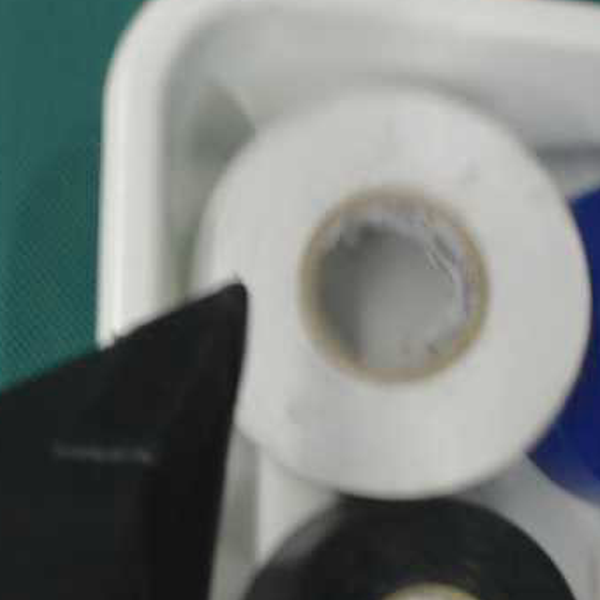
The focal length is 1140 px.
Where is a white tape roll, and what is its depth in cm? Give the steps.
Position in the image: (347, 396)
Edge pixels: (335, 98), (458, 488)
Apparent size = √((458 − 335)² + (488 − 98)²) = 409 px
Real size ≈ 7.7 cm
Distance from the camera = focal length × real size ÷ apparent size = 1140 × 7.7 ÷ 409 = 21.5 cm
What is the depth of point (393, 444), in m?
0.208
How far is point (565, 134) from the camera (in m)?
0.263
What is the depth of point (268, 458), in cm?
23.7
